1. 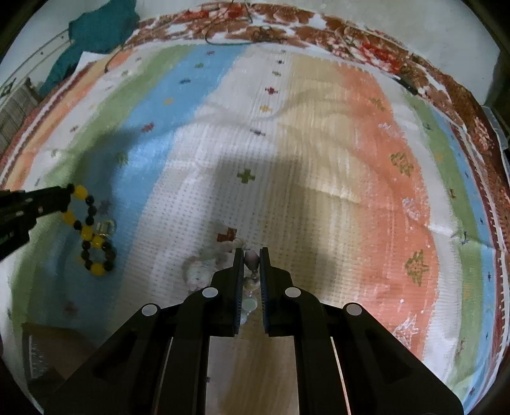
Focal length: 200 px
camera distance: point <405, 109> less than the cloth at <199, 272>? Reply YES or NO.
NO
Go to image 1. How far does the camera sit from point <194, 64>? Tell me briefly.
Point <194, 64> sits 11.2in from the camera.
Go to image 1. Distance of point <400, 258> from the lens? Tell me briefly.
The camera is separated from point <400, 258> by 5.8in.
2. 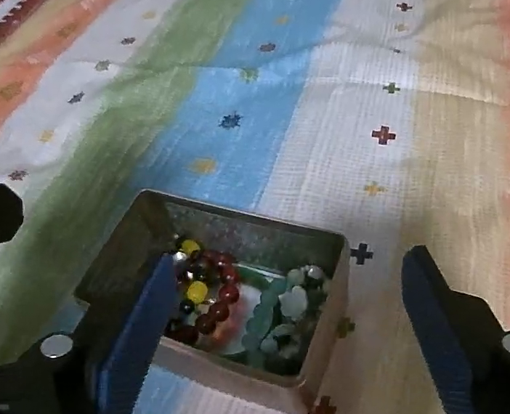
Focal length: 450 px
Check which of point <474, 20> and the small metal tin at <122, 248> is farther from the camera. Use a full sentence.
Of point <474, 20> and the small metal tin at <122, 248>, the one farther from the camera is point <474, 20>.
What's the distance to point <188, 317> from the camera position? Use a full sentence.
Seen from the camera, point <188, 317> lies at a depth of 11.2in.
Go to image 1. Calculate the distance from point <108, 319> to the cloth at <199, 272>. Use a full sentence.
The real-world distance between point <108, 319> and the cloth at <199, 272> is approximately 4.0in.
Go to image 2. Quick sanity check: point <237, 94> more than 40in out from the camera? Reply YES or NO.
NO
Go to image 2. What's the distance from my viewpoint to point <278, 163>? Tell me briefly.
The z-distance from the camera to point <278, 163> is 14.6in.
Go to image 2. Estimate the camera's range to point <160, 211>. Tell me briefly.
The range from the camera to point <160, 211> is 11.9in.
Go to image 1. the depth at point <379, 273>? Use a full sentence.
From where the picture was taken, point <379, 273> is about 5.6in away.
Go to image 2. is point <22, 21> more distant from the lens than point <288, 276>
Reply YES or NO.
YES
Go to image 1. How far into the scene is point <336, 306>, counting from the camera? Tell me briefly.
The range from the camera to point <336, 306> is 5.2in.
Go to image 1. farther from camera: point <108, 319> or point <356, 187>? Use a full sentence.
Of the pair point <108, 319> and point <356, 187>, the one farther out is point <356, 187>.
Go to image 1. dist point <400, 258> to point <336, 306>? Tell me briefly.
Point <400, 258> and point <336, 306> are 3.3in apart.
